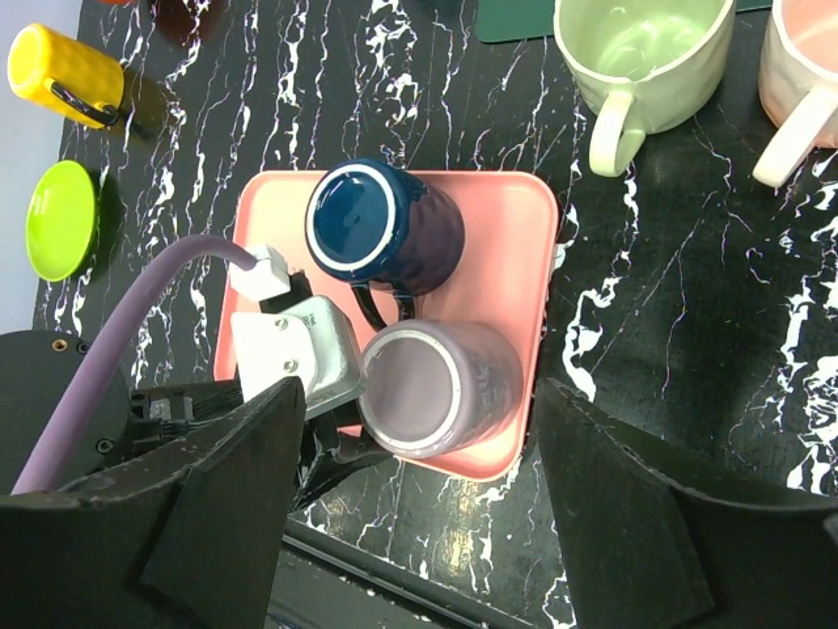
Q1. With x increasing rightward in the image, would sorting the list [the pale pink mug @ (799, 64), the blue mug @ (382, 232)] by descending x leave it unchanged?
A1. Yes

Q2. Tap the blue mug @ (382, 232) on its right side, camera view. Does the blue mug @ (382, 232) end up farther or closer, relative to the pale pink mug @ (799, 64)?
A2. Farther

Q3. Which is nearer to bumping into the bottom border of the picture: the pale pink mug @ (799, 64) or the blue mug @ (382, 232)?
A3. The blue mug

